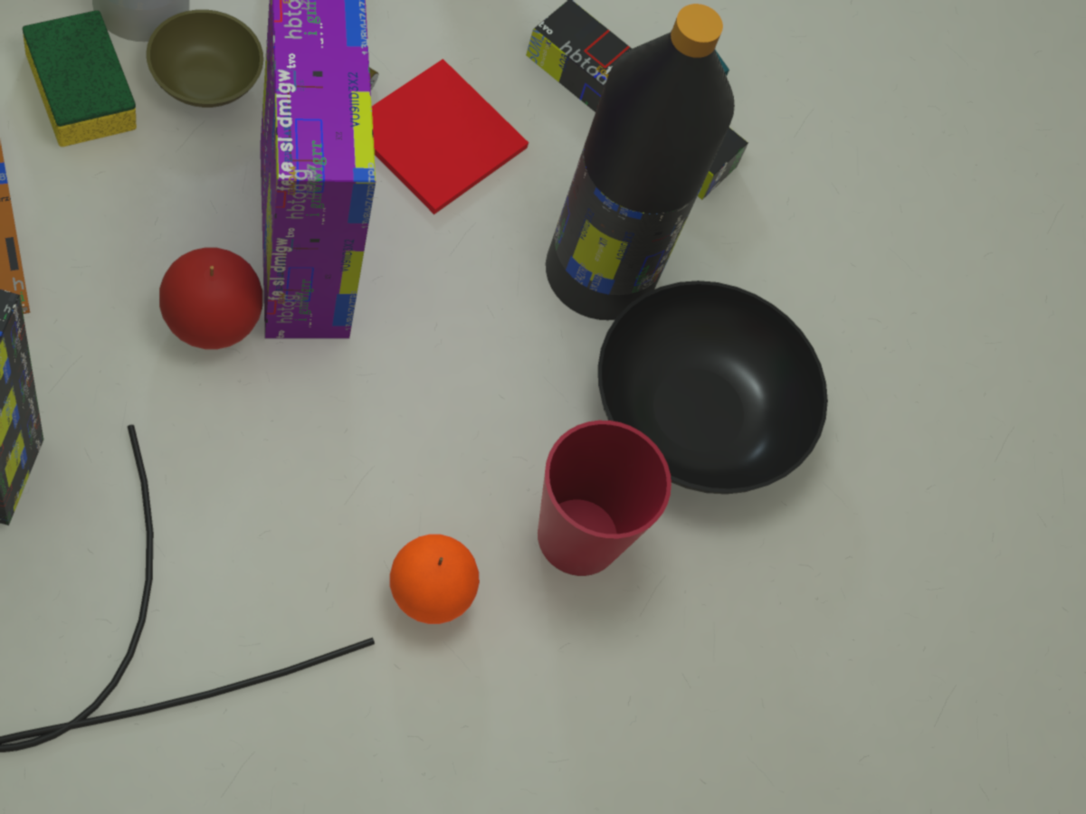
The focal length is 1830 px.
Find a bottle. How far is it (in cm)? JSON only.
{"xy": [642, 167], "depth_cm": 122.1}
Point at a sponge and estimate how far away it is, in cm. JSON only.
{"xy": [80, 78], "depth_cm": 137.8}
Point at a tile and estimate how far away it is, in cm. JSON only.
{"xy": [442, 136], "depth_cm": 144.3}
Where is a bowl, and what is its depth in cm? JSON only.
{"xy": [204, 58], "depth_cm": 144.2}
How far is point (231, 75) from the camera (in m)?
1.439
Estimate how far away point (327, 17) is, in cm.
121.9
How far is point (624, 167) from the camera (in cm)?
123.0
